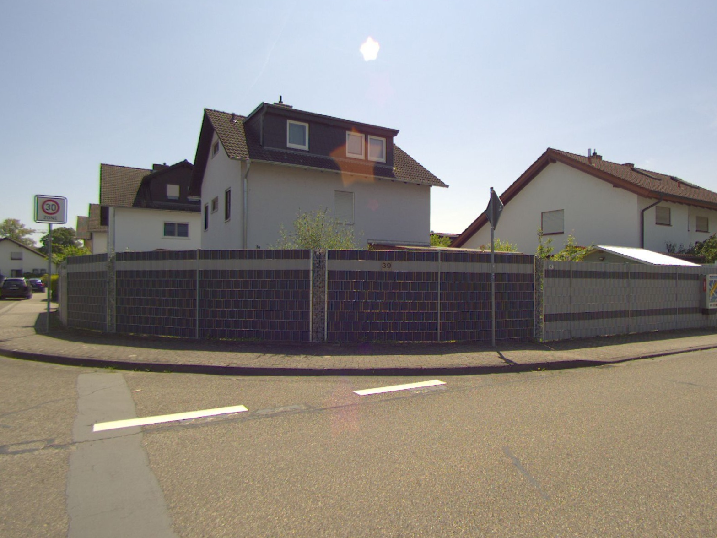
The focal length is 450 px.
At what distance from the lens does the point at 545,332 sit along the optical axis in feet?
34.6

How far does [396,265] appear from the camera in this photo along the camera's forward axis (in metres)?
9.28

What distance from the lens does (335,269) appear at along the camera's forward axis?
9.24 metres

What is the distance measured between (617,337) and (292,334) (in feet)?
25.7

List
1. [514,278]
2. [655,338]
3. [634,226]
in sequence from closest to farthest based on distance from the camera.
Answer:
[514,278]
[655,338]
[634,226]

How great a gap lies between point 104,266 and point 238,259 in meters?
3.79

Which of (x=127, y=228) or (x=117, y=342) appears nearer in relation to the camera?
(x=117, y=342)

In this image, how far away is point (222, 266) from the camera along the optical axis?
9.57 meters

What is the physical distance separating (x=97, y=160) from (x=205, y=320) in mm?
34551

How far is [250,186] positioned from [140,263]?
7669 mm

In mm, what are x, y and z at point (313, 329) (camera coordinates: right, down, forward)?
(-918, 1189, 9178)

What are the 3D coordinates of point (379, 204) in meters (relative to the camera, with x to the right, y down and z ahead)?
(0.95, -2.77, 20.19)

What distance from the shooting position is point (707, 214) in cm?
2607

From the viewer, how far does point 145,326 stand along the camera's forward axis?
1015cm

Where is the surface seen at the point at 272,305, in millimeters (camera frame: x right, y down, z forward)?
(-1757, 720, 9302)

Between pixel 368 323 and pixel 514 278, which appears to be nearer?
pixel 368 323

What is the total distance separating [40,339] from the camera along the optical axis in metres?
9.44

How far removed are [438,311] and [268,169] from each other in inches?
423

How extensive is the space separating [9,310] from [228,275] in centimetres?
1454

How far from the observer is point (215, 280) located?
375 inches

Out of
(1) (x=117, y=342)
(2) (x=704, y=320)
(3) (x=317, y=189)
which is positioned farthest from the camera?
(3) (x=317, y=189)

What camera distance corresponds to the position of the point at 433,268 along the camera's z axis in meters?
9.44

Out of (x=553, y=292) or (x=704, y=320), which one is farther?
(x=704, y=320)
